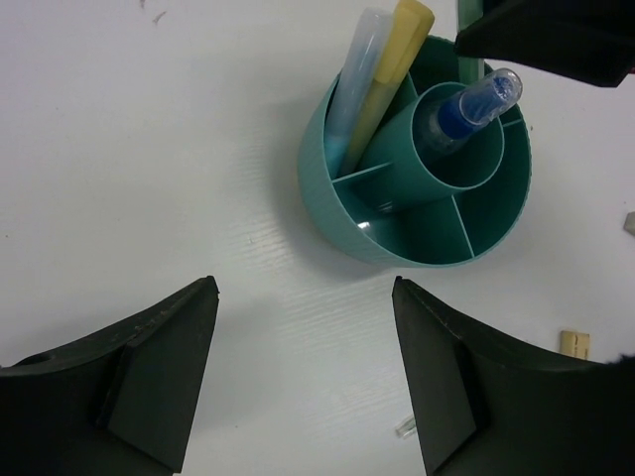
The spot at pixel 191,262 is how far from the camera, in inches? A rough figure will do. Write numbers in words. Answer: Eleven inches
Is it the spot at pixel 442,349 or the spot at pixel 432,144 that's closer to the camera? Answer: The spot at pixel 442,349
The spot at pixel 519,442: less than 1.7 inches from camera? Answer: No
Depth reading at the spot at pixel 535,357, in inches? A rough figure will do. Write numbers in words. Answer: Three inches
